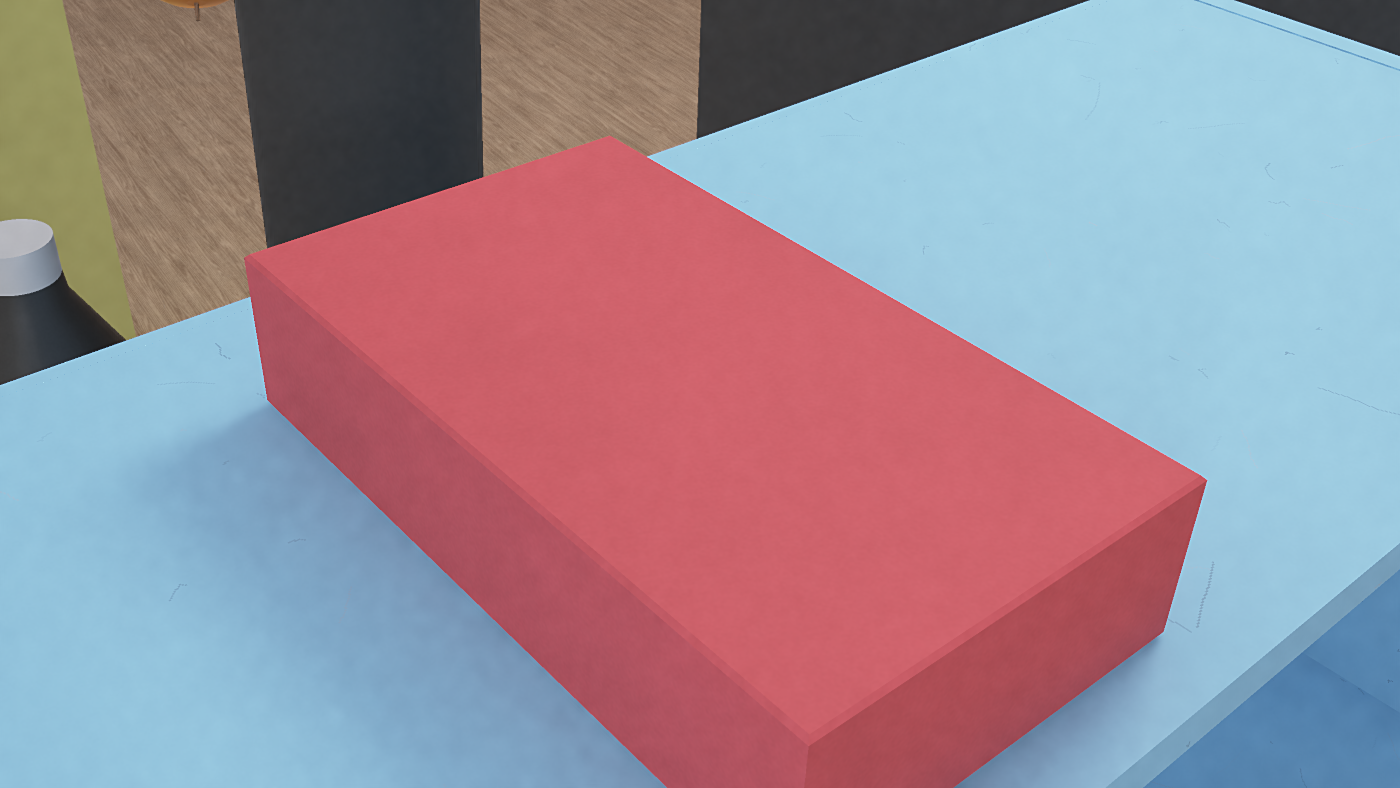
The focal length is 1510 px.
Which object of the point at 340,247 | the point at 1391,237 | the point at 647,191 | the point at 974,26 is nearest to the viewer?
the point at 340,247

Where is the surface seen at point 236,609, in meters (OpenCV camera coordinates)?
(-0.073, 0.034, 0.238)

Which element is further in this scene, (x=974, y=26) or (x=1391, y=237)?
(x=974, y=26)

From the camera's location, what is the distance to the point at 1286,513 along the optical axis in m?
0.267

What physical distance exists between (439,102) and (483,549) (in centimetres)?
32.3

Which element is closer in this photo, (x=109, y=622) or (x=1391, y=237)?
(x=109, y=622)

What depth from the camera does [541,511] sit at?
211mm

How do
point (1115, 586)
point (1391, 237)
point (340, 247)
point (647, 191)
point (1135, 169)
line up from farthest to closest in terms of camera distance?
point (1135, 169), point (1391, 237), point (647, 191), point (340, 247), point (1115, 586)

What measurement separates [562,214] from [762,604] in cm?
10.9

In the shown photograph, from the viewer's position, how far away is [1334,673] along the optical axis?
0.528m

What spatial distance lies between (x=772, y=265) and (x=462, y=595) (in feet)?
0.260

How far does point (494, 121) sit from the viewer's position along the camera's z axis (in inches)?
116.53

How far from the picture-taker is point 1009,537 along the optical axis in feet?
0.685

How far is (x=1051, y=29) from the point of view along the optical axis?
451 millimetres

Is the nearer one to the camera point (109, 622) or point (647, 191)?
point (109, 622)

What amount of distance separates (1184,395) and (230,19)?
3.356 metres

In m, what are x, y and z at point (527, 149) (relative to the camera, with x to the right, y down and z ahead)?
(-0.328, -0.464, 2.864)

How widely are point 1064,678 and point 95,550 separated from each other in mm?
156

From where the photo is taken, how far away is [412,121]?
52.0cm

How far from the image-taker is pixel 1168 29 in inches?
17.86

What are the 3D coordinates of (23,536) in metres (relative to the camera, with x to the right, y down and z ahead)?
(-0.113, 0.024, 0.251)

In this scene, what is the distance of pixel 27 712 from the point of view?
0.721 feet

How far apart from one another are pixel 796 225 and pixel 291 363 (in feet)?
0.422
